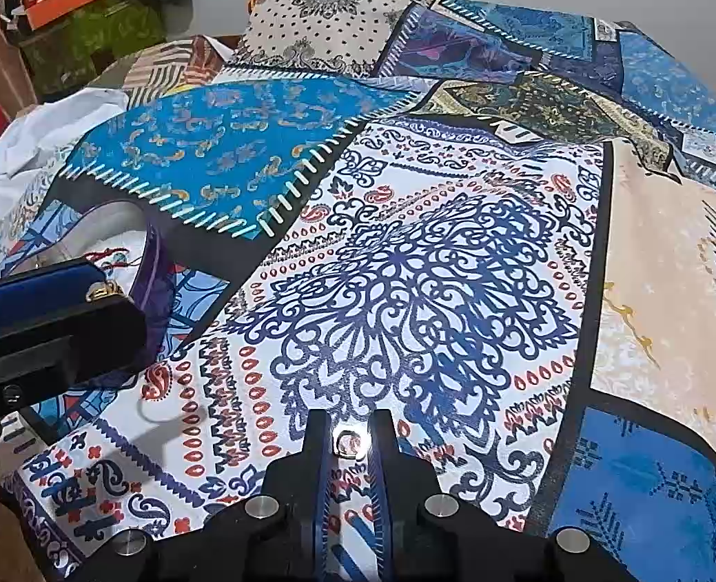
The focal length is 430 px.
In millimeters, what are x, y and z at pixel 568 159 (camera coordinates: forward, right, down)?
(206, 115, -73)

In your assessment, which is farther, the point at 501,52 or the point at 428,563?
the point at 501,52

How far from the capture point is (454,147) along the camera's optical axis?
0.264 m

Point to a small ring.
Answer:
(347,442)

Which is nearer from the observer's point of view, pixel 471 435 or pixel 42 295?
pixel 42 295

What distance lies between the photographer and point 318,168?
25.6cm

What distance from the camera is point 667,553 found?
0.273 feet

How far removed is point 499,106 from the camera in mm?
345

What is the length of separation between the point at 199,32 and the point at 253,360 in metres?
1.799

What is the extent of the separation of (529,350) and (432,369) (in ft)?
0.115

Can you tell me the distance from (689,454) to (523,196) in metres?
0.130

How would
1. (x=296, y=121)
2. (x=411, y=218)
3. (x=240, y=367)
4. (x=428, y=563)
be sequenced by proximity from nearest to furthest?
(x=428, y=563) → (x=240, y=367) → (x=411, y=218) → (x=296, y=121)

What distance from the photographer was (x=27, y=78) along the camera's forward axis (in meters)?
1.163

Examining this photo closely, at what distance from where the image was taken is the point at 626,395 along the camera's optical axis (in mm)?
122

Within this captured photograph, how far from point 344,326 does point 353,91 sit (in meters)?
0.317

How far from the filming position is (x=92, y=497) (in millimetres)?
97

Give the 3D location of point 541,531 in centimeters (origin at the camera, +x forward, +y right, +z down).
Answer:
(9.7, 5.2, 6.5)

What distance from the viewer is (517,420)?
0.119 m
